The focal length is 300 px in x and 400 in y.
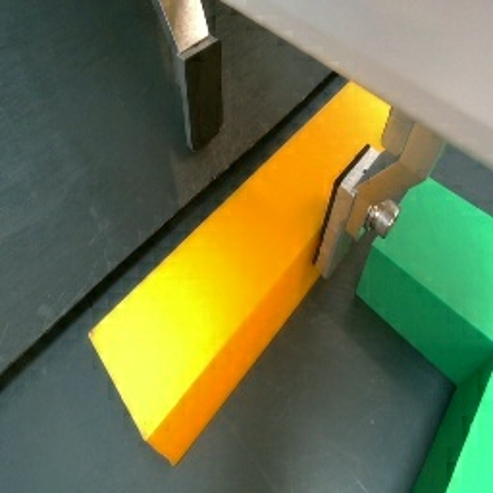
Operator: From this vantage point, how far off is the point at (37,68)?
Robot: Roughly 0.134 meters
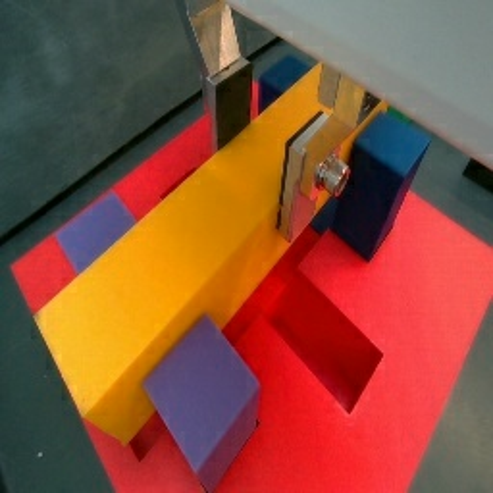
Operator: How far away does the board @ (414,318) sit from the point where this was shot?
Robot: Roughly 0.174 meters
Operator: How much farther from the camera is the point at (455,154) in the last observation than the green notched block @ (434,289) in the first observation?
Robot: 0.202 meters
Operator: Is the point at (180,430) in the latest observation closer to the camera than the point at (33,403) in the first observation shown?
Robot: Yep
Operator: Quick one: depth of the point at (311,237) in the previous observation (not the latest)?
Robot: Roughly 0.120 meters
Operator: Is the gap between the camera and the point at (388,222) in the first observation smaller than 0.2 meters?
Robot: Yep
